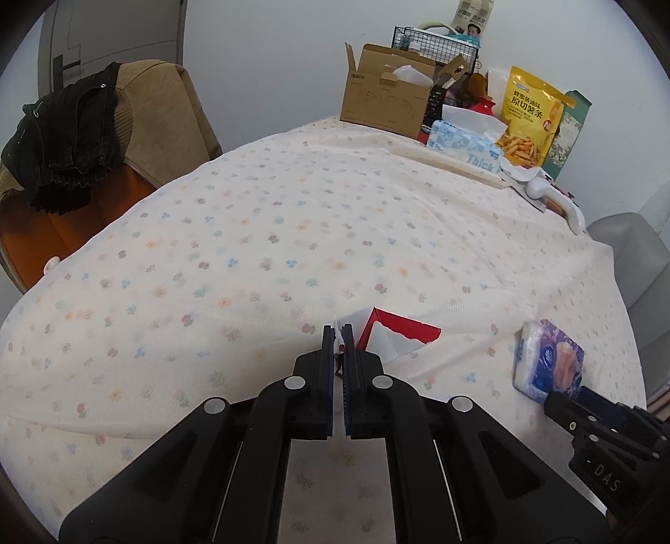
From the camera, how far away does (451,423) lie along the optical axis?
6.0 centimetres

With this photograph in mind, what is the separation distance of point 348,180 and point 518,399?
261 millimetres

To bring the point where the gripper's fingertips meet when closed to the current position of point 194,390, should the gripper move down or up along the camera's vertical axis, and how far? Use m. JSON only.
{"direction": "down", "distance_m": 0.026}

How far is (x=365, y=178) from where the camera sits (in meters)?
0.28

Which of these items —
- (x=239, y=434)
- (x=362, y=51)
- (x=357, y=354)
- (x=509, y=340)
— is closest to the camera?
(x=239, y=434)

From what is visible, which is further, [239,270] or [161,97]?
[161,97]

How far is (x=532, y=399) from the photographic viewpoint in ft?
0.41

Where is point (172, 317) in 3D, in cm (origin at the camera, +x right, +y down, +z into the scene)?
(-9.8, 3.0, 13.2)

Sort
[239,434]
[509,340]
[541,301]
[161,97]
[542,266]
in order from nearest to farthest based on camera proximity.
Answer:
[239,434] < [509,340] < [541,301] < [542,266] < [161,97]

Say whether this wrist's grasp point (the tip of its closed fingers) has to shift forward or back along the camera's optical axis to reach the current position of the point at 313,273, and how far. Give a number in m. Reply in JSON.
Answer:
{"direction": "forward", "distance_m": 0.043}

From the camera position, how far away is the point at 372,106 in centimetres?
41.7

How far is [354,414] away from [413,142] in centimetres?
45.9

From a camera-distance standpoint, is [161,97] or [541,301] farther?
[161,97]

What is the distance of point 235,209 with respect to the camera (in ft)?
0.69

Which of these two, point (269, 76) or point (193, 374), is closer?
point (193, 374)

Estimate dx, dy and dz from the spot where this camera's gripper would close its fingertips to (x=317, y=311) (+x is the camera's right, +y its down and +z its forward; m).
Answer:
(-0.010, -0.009, 0.023)

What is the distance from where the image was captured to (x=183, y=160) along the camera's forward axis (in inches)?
12.78

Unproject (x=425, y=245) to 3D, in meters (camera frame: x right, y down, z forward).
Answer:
(0.078, -0.020, 0.214)

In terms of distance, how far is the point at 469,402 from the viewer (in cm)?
6.5

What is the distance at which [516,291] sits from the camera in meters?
0.19

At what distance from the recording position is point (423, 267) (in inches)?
7.66

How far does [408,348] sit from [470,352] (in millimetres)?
46

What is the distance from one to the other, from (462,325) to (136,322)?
0.21m

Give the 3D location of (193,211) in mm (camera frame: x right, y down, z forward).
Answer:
(-125, -50, 199)

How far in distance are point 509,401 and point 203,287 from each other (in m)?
0.21

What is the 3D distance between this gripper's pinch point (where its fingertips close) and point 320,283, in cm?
4.7

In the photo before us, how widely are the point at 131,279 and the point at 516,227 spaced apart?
1.293 feet
